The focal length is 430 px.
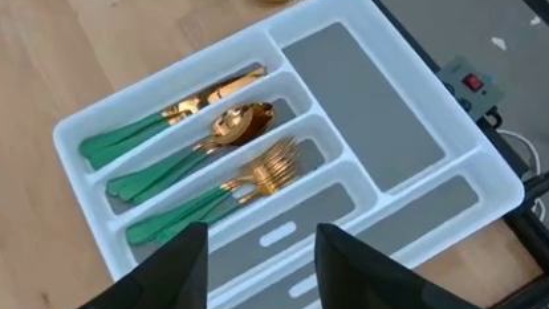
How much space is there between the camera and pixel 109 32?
52.8 cm

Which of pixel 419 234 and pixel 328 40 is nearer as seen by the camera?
pixel 419 234

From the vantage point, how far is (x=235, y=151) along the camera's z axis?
0.442m

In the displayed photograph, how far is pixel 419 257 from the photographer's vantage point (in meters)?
0.410

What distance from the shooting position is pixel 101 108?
44.6cm

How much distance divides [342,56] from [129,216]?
1.020 feet

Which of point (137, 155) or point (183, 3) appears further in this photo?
point (183, 3)

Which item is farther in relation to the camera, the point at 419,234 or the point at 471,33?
the point at 471,33

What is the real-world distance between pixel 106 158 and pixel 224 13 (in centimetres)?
24.0

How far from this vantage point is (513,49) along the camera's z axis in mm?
1585

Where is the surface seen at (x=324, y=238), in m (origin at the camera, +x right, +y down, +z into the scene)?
(0.011, 0.019, 0.100)

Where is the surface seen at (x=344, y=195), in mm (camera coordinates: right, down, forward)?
(71, 44, 460)

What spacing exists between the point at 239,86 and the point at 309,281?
231mm

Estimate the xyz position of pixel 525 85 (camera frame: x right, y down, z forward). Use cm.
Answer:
(83.1, -22.9, 153.3)

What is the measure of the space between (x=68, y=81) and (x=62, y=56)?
3.8 cm

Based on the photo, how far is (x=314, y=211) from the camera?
0.456 meters

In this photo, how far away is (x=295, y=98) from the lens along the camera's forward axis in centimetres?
48.3

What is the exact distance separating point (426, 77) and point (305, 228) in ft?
0.672

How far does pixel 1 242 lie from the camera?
42.6 centimetres

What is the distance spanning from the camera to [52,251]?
0.427m

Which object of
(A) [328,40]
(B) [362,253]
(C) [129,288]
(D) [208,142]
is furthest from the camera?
(A) [328,40]

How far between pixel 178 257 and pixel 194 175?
361 millimetres

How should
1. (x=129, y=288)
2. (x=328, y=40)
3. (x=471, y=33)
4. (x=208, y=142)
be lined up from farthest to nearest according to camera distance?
(x=471, y=33)
(x=328, y=40)
(x=208, y=142)
(x=129, y=288)
